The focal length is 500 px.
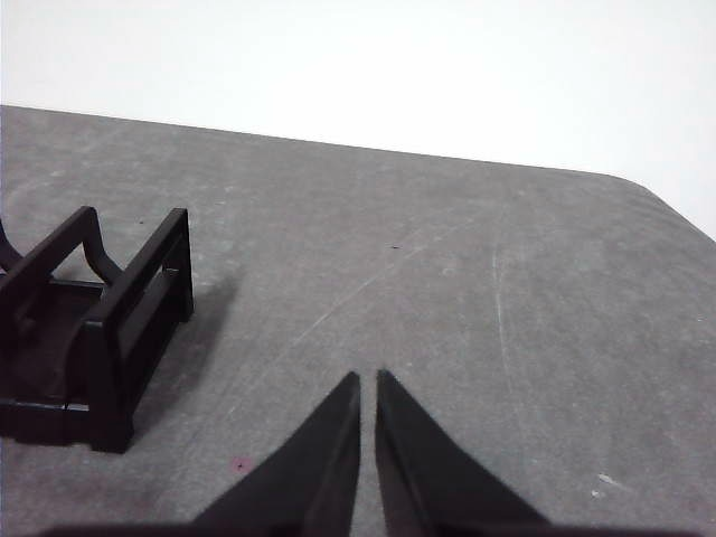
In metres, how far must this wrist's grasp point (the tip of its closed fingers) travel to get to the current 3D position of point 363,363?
0.205

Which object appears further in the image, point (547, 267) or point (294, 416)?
point (547, 267)

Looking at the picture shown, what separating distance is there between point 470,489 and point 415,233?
1.418 feet

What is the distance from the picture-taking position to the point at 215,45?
64.3 centimetres

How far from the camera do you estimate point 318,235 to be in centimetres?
46.9

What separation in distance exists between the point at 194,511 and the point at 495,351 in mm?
214

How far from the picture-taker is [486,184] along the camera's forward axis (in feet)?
2.141

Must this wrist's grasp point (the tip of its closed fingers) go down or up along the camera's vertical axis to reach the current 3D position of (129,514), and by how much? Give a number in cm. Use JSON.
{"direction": "down", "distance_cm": 7.8}

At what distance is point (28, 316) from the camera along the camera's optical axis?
0.304 metres

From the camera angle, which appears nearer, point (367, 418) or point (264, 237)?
point (367, 418)

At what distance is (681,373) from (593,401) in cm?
8.8

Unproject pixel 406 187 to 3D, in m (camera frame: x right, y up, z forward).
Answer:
(0.048, 0.096, 0.606)

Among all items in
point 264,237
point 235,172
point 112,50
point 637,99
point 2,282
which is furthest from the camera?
point 637,99

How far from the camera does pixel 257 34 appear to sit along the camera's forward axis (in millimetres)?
638

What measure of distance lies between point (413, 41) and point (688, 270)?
0.416 metres

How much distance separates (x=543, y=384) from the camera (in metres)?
0.330

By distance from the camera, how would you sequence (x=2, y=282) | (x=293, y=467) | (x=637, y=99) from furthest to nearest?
(x=637, y=99)
(x=2, y=282)
(x=293, y=467)

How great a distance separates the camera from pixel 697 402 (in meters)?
0.334

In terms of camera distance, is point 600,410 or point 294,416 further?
point 600,410

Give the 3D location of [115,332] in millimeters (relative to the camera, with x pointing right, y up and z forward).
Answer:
(-111, -29, 223)

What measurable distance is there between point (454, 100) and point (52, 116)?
1.725 feet

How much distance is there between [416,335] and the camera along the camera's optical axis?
35.7cm

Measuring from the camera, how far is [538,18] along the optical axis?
636 millimetres

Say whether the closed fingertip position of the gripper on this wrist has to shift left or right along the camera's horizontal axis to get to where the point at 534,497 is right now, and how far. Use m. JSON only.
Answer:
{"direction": "right", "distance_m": 0.083}

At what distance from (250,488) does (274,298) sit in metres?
0.305

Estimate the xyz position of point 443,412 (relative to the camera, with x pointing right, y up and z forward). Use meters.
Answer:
(0.045, -0.085, 0.297)

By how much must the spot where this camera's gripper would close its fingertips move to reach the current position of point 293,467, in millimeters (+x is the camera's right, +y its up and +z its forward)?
(-12, -2, -44)
